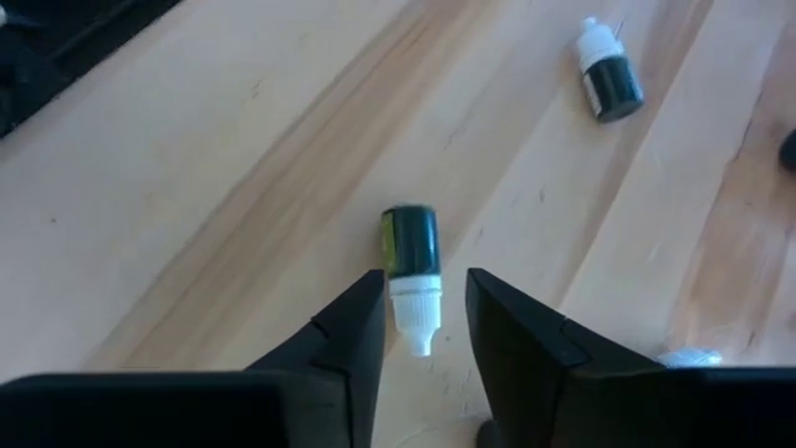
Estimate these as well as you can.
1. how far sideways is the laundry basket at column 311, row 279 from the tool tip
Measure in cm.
no laundry basket in view
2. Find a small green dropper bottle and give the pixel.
column 411, row 245
